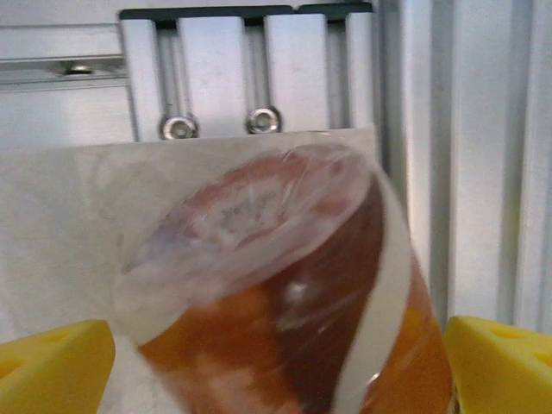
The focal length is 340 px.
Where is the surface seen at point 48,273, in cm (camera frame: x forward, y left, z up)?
(10.4, 6.9, -2.0)

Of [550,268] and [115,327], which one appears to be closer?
[115,327]

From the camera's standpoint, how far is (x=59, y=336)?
0.08 meters

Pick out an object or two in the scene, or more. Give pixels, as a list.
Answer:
- brown-labelled bottle (285,294)

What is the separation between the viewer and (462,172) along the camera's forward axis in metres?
0.12

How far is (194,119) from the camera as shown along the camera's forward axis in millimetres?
116

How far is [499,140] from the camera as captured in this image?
0.395 ft

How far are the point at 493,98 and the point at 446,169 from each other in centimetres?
2.9

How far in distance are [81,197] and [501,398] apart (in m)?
0.12

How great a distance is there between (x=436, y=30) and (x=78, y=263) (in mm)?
137

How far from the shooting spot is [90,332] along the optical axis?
0.271 ft

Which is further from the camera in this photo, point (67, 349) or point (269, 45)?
point (269, 45)

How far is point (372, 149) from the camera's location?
4.52 inches

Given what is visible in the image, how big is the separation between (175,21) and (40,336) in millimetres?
99

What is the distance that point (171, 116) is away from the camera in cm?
11.5

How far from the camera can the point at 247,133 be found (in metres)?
0.12

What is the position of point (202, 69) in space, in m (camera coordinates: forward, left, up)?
(0.113, 0.023, 0.047)
